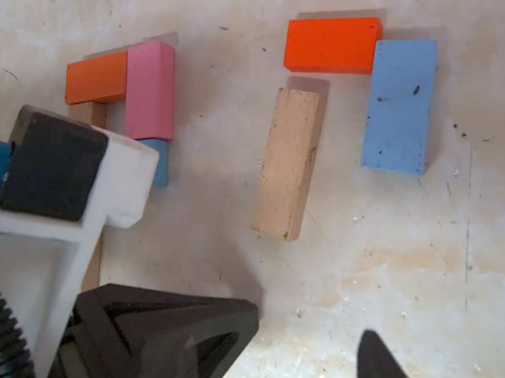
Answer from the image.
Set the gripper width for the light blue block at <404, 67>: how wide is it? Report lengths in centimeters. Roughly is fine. 3
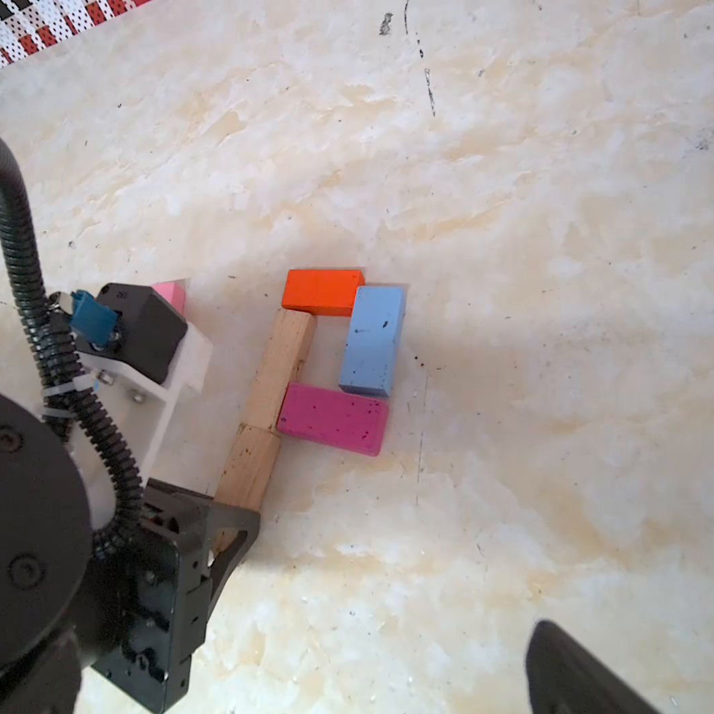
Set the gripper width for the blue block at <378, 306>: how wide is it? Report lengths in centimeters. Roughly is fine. 3
